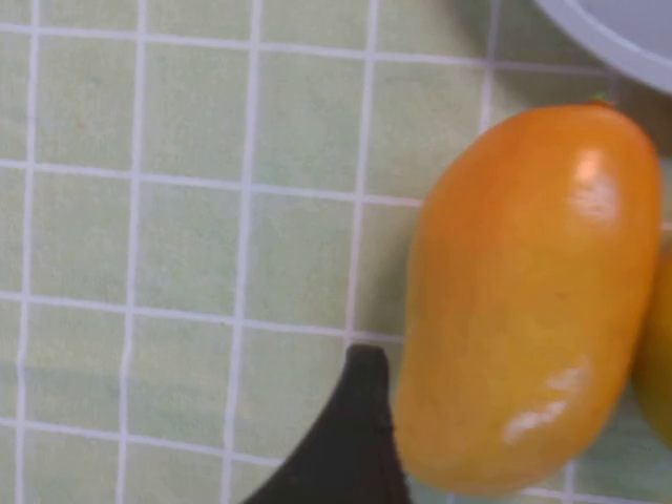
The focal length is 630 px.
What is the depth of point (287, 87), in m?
0.218
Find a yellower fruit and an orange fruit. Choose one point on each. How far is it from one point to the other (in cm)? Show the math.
Yellower fruit: pixel (662, 348), depth ≈ 16.8 cm
Orange fruit: pixel (536, 295), depth ≈ 15.7 cm
Offset across the image ≈ 3.9 cm
Depth offset = 16.8 - 15.7 = 1.1 cm
Total distance = √(offset across the image² + depth offset²) = √(3.9² + 1.1²) = 4.1 cm
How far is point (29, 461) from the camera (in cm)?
24.3
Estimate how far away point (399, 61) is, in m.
0.211
